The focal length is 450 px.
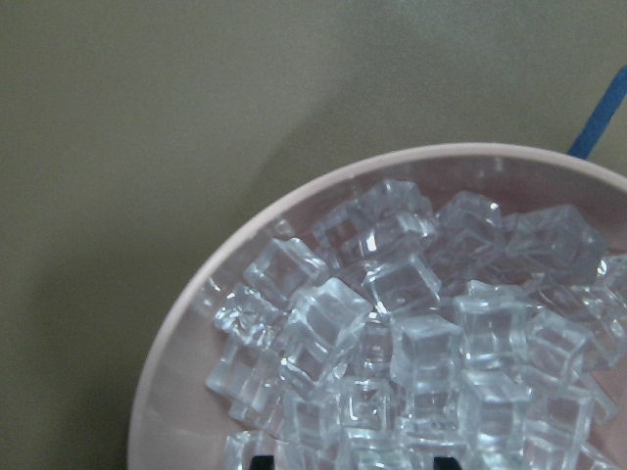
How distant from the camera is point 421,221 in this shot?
6.47 inches

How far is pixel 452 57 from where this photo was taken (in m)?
0.216

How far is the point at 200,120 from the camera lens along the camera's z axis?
21.7 centimetres

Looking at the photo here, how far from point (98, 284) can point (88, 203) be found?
4.1 centimetres

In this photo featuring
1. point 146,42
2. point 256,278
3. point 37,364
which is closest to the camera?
point 256,278

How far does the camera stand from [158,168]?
0.722ft

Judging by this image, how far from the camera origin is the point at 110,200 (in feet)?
0.727

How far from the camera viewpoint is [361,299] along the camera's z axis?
0.178 meters

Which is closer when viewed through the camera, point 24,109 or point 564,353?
point 564,353

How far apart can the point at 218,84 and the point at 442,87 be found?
107 mm

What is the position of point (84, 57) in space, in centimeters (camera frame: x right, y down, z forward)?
(-10.8, -8.3, 21.2)

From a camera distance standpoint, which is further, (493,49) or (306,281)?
(493,49)

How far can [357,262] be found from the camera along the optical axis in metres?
0.173

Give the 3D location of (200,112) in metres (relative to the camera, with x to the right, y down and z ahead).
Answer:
(-0.055, -0.058, 0.217)

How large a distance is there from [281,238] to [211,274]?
0.045 m

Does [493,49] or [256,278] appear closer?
[256,278]

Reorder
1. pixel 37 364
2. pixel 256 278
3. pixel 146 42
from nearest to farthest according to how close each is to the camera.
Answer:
pixel 256 278
pixel 146 42
pixel 37 364

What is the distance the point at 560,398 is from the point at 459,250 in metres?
0.069

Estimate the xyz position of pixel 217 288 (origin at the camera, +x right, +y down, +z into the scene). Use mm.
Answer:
(-35, 20, 163)

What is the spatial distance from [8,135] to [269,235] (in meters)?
0.149

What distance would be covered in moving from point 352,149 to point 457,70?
2.45 inches

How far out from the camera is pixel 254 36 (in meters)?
0.213

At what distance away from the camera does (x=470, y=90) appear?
8.60 inches
